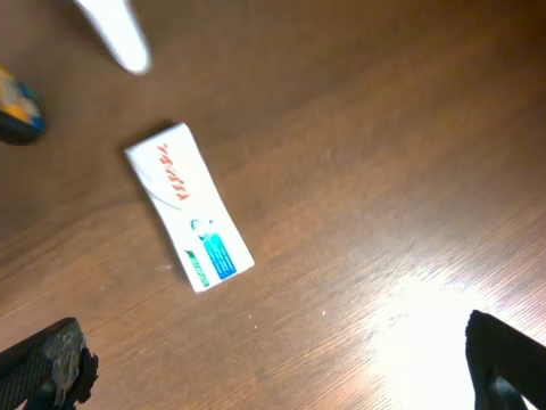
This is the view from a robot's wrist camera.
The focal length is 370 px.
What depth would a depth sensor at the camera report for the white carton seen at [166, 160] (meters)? Roughly 0.279 m.
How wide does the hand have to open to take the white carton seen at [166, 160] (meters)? About 0.045 m, judging by the image.
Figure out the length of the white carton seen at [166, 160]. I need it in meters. I'd say 0.121 m.
